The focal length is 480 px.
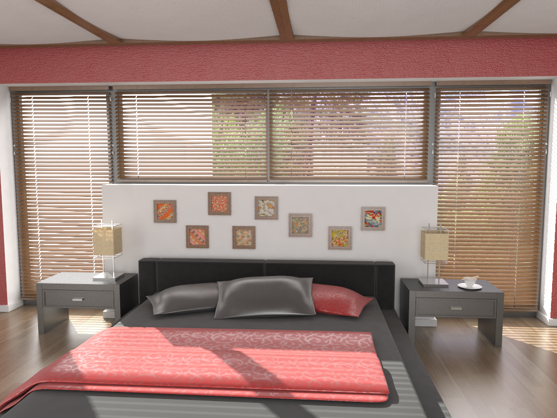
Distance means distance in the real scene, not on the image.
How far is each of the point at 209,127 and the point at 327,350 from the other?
2.44m

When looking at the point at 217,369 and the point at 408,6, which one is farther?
the point at 408,6

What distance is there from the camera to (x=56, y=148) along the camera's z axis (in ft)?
14.9

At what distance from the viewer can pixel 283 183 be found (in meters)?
4.43

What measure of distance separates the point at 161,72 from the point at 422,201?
8.20 feet

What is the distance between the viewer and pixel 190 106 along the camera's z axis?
14.6 feet

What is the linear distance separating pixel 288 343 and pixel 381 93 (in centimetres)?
245

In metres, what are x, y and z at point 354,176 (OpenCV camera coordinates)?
(0.69, -0.30, 4.36)

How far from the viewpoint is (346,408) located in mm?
2143

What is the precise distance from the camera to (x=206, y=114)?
4.46 meters

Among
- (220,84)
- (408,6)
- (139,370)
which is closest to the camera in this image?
(139,370)

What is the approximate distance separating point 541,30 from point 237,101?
2.49 meters

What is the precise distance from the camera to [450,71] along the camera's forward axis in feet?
13.2

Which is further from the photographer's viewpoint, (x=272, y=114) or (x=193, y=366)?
(x=272, y=114)

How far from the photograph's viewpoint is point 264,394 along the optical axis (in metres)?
2.22

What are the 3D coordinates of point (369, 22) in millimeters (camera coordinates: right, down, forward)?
(599, -1236, 3190)

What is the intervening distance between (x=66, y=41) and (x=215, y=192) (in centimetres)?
171

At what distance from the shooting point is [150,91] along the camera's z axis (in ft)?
14.5

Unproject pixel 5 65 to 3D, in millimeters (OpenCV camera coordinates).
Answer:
(-2442, -1283, 4319)

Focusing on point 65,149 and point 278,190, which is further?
point 65,149

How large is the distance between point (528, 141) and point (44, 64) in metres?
4.32

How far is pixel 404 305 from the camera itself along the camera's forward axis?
3.86m

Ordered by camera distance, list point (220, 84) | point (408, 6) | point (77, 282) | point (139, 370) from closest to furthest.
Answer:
1. point (139, 370)
2. point (408, 6)
3. point (77, 282)
4. point (220, 84)
